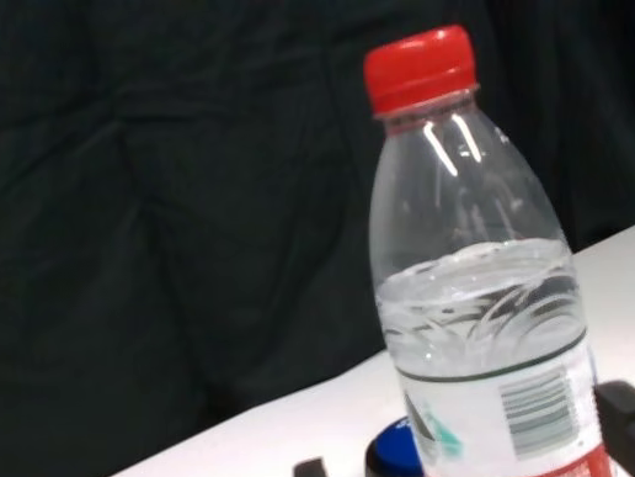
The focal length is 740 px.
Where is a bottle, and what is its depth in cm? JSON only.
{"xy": [476, 292], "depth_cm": 21.5}
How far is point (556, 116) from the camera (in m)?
0.781
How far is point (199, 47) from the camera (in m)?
0.550
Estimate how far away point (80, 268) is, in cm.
53.7
